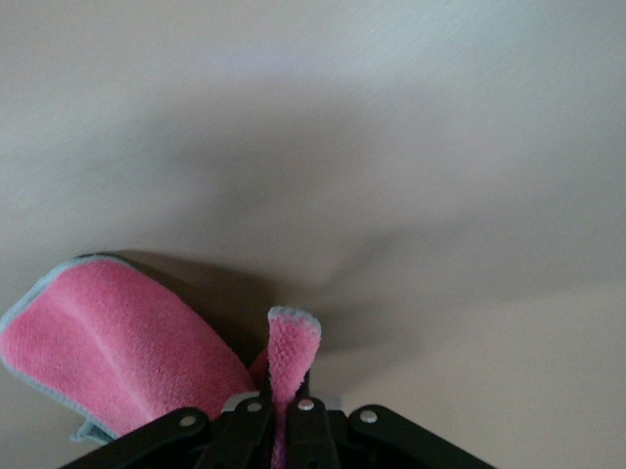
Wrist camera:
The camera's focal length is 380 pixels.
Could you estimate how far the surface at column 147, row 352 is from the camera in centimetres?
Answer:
14.7 cm
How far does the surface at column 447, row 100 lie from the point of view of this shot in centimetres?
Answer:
14.7 cm
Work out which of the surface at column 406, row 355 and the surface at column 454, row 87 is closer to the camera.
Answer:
the surface at column 454, row 87
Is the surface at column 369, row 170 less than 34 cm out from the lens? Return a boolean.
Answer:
true
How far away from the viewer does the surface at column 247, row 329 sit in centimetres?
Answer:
18.7 cm
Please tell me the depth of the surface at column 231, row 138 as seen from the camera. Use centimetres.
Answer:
15.6 cm
